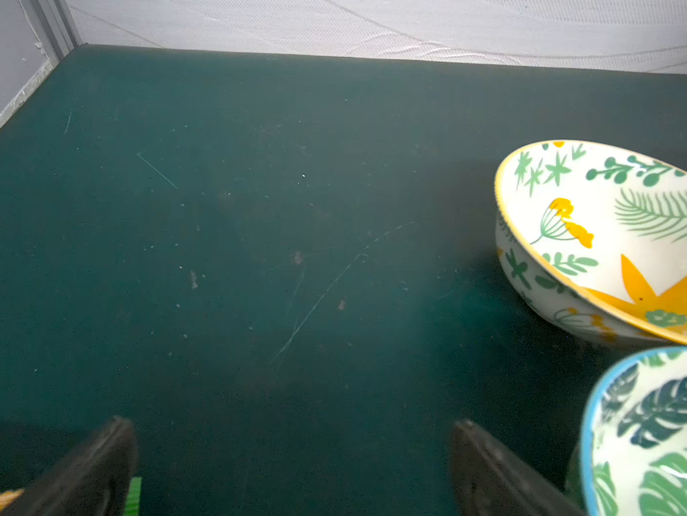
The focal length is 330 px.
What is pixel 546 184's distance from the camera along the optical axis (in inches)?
8.44

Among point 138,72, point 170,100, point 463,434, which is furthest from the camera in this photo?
point 138,72

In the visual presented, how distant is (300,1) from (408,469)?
0.388 meters

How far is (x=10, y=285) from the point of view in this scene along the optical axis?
6.36 inches

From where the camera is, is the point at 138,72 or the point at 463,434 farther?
the point at 138,72

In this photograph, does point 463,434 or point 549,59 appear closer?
point 463,434

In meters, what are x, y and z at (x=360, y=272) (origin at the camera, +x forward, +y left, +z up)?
(0.202, -0.008, -0.008)

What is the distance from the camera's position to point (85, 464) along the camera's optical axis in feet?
0.225

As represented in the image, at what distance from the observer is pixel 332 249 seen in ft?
0.684

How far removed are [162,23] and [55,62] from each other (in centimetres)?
12.1

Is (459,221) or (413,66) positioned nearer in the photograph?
(459,221)

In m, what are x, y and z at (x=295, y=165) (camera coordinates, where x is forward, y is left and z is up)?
(0.250, 0.039, 0.067)

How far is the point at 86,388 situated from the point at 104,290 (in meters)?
0.052

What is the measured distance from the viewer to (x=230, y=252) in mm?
196

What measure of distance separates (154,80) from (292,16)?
0.516ft

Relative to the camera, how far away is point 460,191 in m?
0.255

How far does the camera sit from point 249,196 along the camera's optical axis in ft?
0.738

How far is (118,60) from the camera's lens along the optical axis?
0.316 metres

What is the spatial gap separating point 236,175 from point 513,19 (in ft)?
1.102

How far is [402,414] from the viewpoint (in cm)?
16.0

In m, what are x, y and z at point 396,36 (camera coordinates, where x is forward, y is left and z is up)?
(0.372, -0.055, 0.227)

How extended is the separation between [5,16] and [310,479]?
0.456 m

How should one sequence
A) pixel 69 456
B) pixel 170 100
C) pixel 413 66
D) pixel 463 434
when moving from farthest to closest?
pixel 413 66, pixel 170 100, pixel 463 434, pixel 69 456
